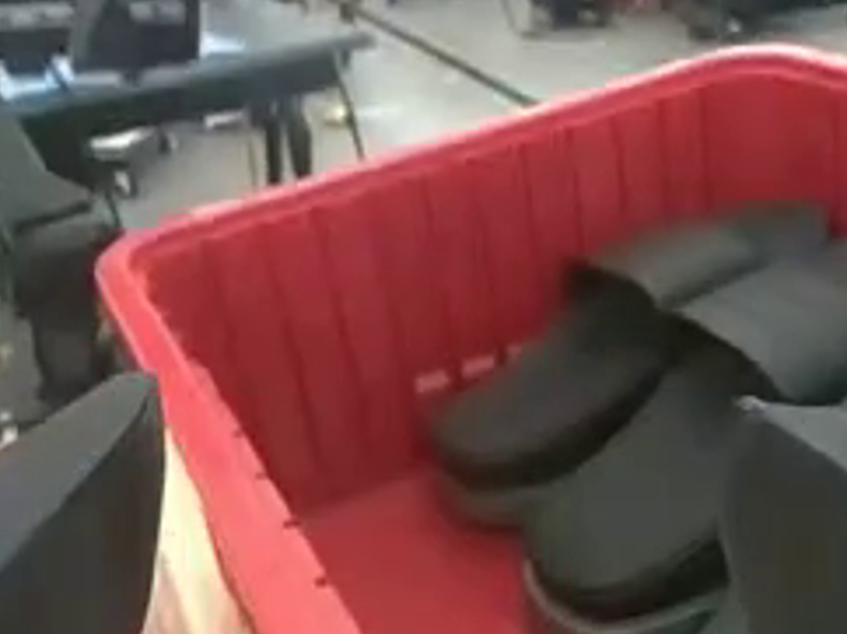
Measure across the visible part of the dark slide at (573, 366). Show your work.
Real size ≈ 23.9 cm
Opposite edges: (445, 483), (752, 206)
Size in pixels = sqrt((752 - 445)^2 + (483 - 206)^2) = 413 px
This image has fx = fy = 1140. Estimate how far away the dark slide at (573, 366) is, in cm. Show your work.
Depth = focal length * real size / size in pixels = 1140 * 23.9 / 413 = 66.0 cm
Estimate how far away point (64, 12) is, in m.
0.598
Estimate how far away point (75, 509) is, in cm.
7.8
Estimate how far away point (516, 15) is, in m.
5.649
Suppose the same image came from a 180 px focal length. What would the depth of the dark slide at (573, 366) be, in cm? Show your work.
Depth = focal length * real size / size in pixels = 180 * 23.9 / 413 = 10.4 cm
